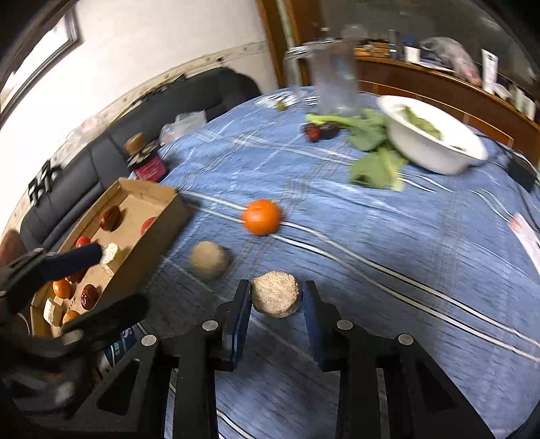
<question>Along the viewing direction, how far away is the point at 275,334?</question>
<answer>5.0 inches</answer>
<question>depth of the bench at 121,143</question>
<answer>31.0 inches</answer>
<question>How far from the cardboard box at 149,233 is the orange at 262,217?</question>
<answer>4.4 inches</answer>
<question>How far does the orange at 262,217 lie from the point of view of this shot?</question>
<answer>6.8 inches</answer>
<question>Assess if the cardboard box at 149,233 is at a larger distance from the camera than the point at 342,112.</question>
<answer>no</answer>
<question>Could you estimate how far the point at 326,328 is from the camera?</question>
<answer>3.0 inches</answer>
<question>From the viewpoint of this shot, is the point at 385,341 under 5 inches away?</question>
<answer>yes</answer>
